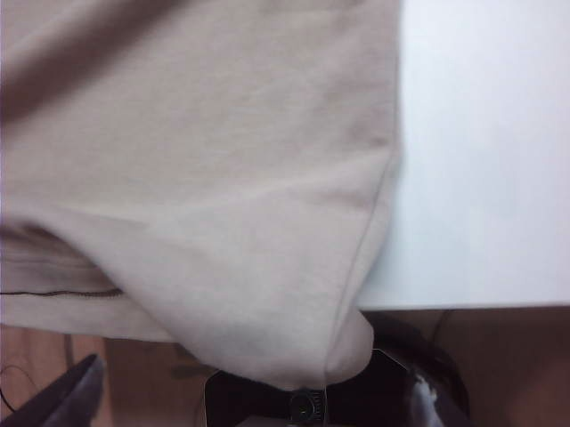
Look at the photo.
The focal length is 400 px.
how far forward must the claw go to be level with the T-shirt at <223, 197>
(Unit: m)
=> 0.08
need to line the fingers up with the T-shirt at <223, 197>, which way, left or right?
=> left
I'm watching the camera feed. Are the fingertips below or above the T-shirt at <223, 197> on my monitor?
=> below
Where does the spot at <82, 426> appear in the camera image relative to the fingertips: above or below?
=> below
